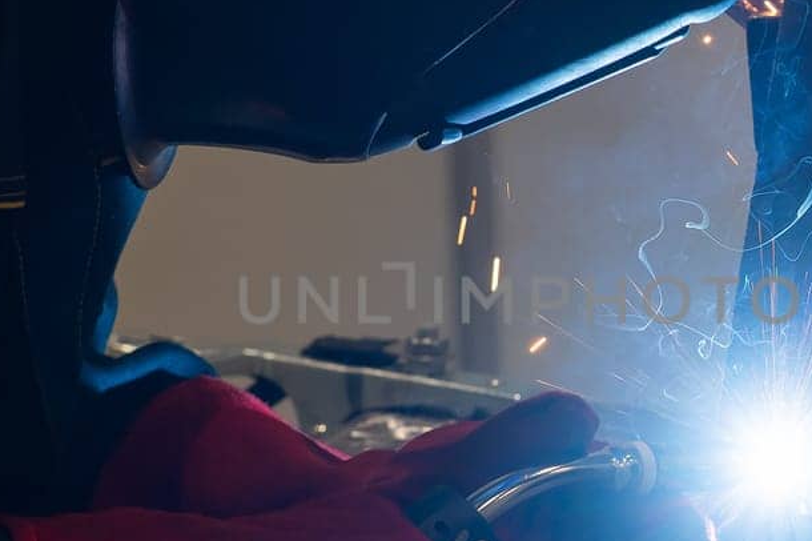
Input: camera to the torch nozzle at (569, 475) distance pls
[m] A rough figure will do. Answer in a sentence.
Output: The estimated depth of the torch nozzle at (569, 475) from the camera is 1.4 m.
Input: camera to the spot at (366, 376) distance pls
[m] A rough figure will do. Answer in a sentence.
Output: The estimated depth of the spot at (366, 376) from the camera is 2.0 m.
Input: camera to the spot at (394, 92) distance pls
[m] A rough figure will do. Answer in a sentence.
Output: The estimated depth of the spot at (394, 92) from the camera is 1.3 m.
